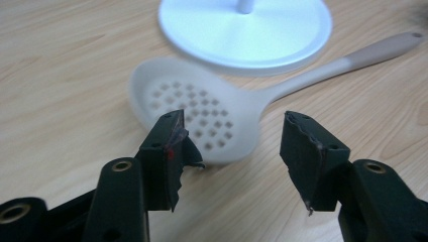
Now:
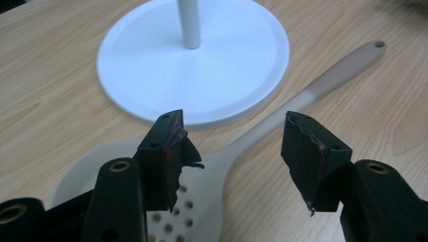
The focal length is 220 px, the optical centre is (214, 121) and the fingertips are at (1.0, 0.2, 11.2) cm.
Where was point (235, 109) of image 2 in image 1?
[276, 63]
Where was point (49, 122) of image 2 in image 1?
[112, 49]
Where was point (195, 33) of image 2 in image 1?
[249, 2]
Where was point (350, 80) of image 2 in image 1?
[384, 61]
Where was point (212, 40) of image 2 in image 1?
[262, 10]
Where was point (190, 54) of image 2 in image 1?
[241, 18]
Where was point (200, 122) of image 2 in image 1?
[243, 66]
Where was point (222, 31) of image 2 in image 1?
[272, 5]
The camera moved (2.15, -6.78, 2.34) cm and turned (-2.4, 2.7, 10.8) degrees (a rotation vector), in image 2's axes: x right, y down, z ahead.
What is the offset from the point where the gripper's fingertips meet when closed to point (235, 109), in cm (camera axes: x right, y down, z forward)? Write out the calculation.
In image 1: (276, 63)
Lens distortion: small
Without the rotation = (276, 63) rotated by (2.4, -2.7, -10.8) degrees = (253, 44)
Parallax in y = 44 − 109 = -65 px
Pixels from centre = 44 − 121 = -77 px
Depth = (focal length × move down − pixels from centre × move ahead) ÷ parallax = (220 × (-6.78) − (-77) × 2.34) ÷ (-65) = (-1491.6 − (-180.18)) ÷ (-65) = -1311.42 ÷ (-65) = 20.2 cm
Right of the camera = (x − centre x) × depth ÷ focal length = (235 − 214) × 20.2 ÷ 220 = 1.9 cm
Down from the camera = (y − centre y) × depth ÷ focal length = (109 − 121) × 20.2 ÷ 220 = -1.1 cm
Offset = (right, down, depth) − fingertips = (1.9, -1.1, 20.2) − (1.0, 0.2, 11.2) = (0.9, -1.3, 9.0) cm
Would closing now pinch that exact spot? no
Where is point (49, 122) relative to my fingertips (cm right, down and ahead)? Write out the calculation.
In image 1: (112, 49)
Lens distortion: small
Without the rotation = (112, 49) rotated by (2.4, -2.7, -10.8) degrees = (85, 59)
Parallax in y = 59 − 122 = -63 px
Pixels from centre = 59 − 121 = -62 px
Depth = (focal length × move down − pixels from centre × move ahead) ÷ parallax = (220 × (-6.78) − (-62) × 2.34) ÷ (-63) = (-1491.6 − (-145.08)) ÷ (-63) = -1346.52 ÷ (-63) = 21.4 cm
Right of the camera = (x − centre x) × depth ÷ focal length = (49 − 214) × 21.4 ÷ 220 = -16.0 cm
Down from the camera = (y − centre y) × depth ÷ focal length = (122 − 121) × 21.4 ÷ 220 = 0.1 cm
Offset = (right, down, depth) − fingertips = (-16.0, 0.1, 21.4) − (1.0, 0.2, 11.2) = (-17.0, -0.1, 10.2) cm
Would closing now pinch that exact spot? no
